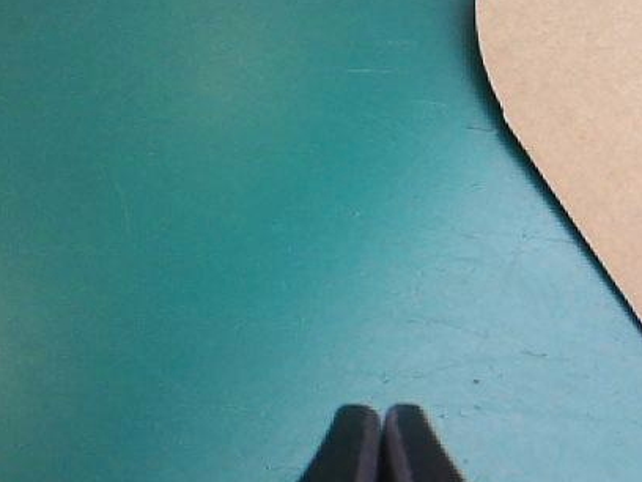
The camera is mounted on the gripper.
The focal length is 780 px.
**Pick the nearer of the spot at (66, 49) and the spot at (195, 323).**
The spot at (195, 323).

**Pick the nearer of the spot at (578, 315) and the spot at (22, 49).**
The spot at (578, 315).

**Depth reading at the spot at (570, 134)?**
Around 10.7 inches.

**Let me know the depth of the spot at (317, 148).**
Around 10.9 inches.

